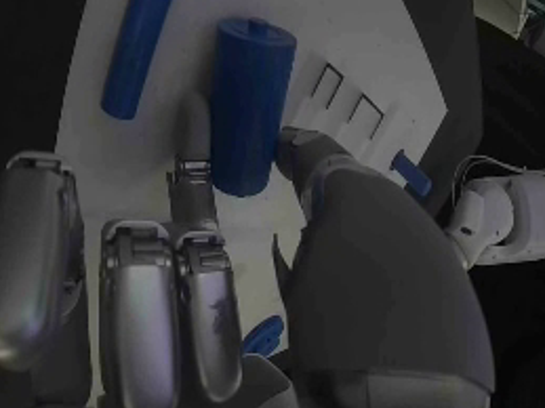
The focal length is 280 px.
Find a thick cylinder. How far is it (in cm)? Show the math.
Location: (247, 102)
Edges: (210, 103), (283, 112)
Apparent size = sqrt((283 - 210)**2 + (112 - 103)**2) = 74 px
Physical size ~ 3.0 cm
Distance from the camera = focal length * physical size / apparent size = 280 * 3.0 / 74 = 11.4 cm
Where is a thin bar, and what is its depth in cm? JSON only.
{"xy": [139, 30], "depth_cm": 8.4}
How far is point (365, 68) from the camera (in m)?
0.179
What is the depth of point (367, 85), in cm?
18.9
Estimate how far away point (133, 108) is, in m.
0.098
